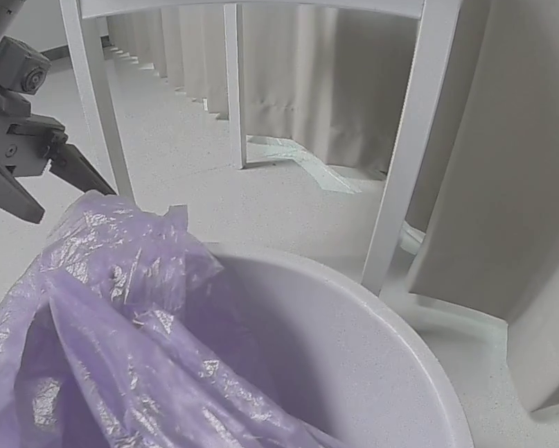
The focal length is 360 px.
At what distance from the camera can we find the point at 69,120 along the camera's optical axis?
47.65 inches

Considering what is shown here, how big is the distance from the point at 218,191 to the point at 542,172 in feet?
1.83

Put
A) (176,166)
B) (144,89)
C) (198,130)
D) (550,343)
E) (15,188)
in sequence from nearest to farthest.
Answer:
(15,188) < (550,343) < (176,166) < (198,130) < (144,89)

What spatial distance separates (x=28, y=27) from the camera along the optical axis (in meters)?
2.16

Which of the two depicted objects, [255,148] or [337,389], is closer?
[337,389]

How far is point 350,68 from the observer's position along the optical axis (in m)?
0.67

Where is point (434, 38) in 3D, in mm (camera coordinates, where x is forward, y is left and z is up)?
(250, -112, 141)

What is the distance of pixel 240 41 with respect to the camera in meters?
0.66

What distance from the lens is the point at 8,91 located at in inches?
8.61

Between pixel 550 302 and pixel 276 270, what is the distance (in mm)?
351

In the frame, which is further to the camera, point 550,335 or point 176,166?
point 176,166

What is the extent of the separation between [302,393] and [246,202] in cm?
50.9

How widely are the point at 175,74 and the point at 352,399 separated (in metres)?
1.35

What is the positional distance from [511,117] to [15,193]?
1.371ft

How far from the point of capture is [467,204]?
396mm

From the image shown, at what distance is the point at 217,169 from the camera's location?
2.676 feet

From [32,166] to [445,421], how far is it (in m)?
0.32

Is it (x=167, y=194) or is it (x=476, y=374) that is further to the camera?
(x=167, y=194)

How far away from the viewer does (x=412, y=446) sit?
132 millimetres

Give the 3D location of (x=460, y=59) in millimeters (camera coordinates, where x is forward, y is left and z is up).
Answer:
(348, -184, 176)

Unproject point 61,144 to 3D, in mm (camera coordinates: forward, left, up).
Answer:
(268, 174, 72)

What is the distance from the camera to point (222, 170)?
807 millimetres

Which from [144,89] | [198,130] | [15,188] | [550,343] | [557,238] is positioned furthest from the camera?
[144,89]
